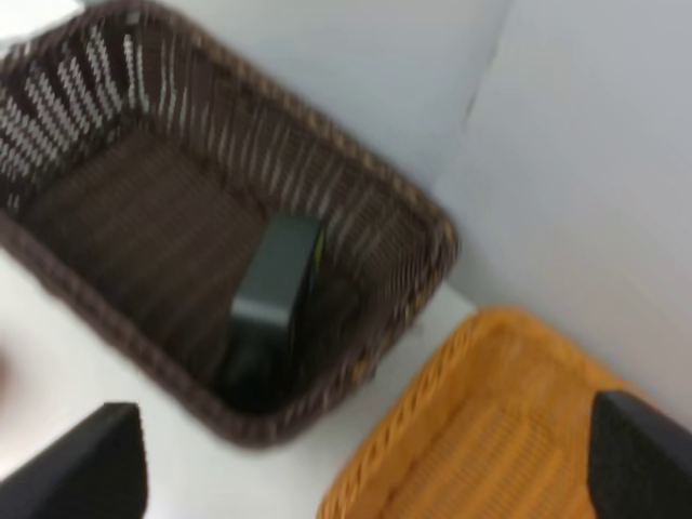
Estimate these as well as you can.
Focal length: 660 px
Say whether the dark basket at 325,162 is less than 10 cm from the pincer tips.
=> No.
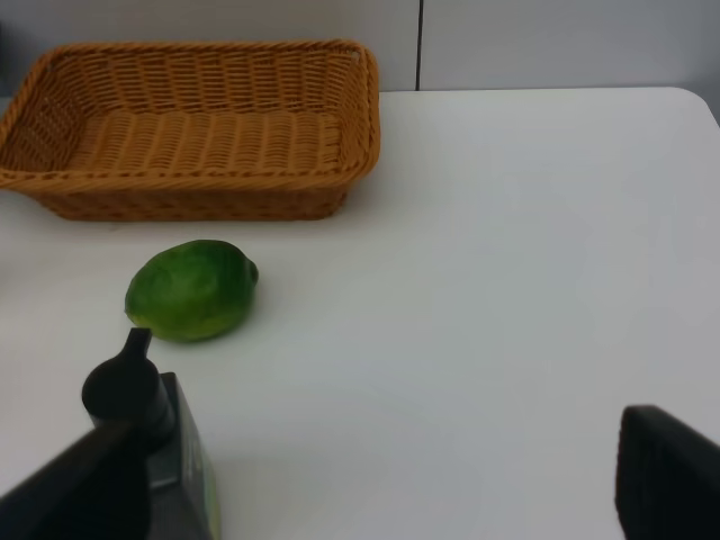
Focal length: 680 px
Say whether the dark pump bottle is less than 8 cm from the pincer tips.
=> No.
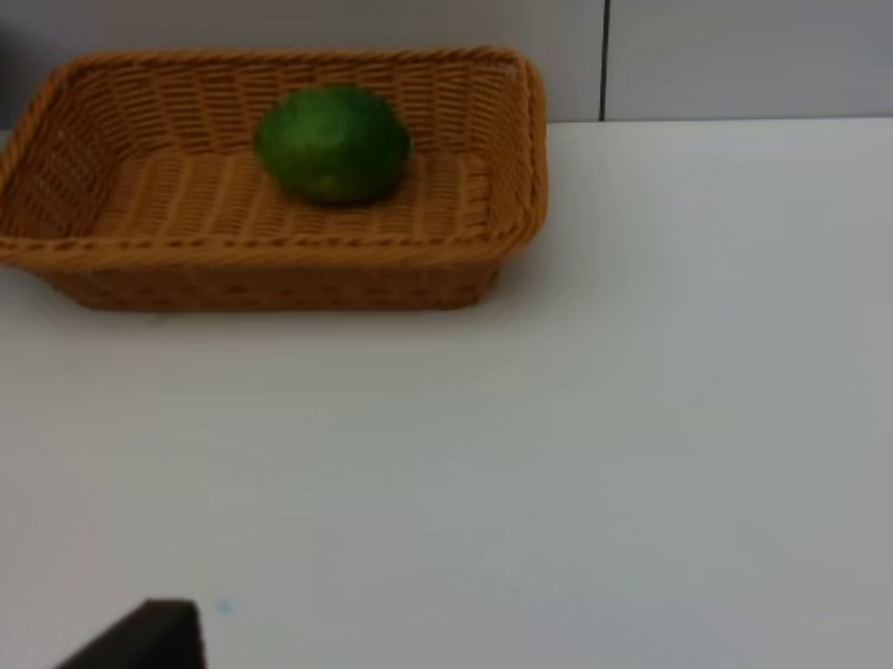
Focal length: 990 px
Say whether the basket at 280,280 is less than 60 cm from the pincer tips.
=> Yes.
